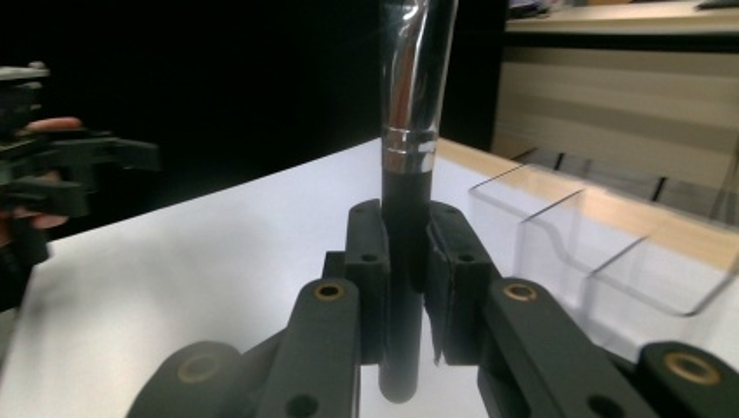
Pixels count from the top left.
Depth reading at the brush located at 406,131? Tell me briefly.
Looks like 7.8 centimeters.
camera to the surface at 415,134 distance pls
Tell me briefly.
Roughly 7.8 centimeters from the viewpoint.
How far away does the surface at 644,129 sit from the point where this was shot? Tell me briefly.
Maybe 125.2 centimeters.
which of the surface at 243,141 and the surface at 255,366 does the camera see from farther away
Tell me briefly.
The surface at 243,141, I'd say.
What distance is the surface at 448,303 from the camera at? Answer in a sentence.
Its depth is about 7.7 centimeters.
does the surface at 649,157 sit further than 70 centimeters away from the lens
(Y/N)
Y
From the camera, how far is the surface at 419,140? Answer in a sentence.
It's 7.9 centimeters away.
